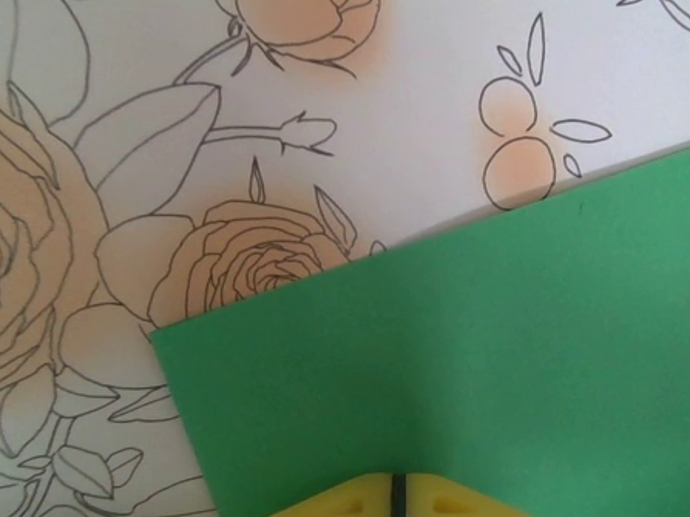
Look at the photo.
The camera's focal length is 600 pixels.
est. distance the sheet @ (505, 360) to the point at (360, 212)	33 mm
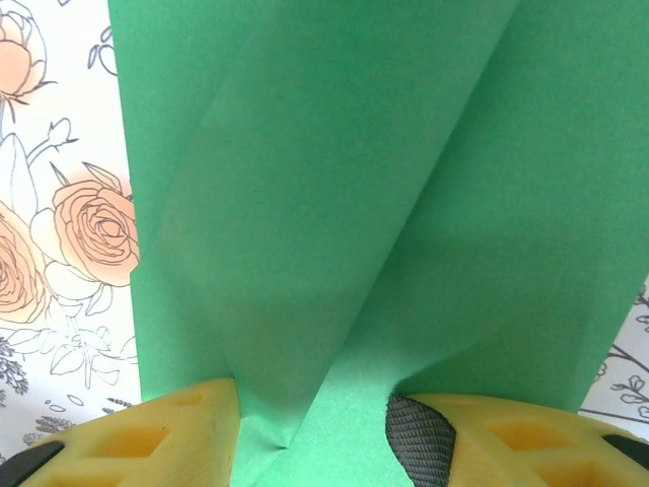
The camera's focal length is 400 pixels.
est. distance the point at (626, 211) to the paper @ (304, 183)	51 mm
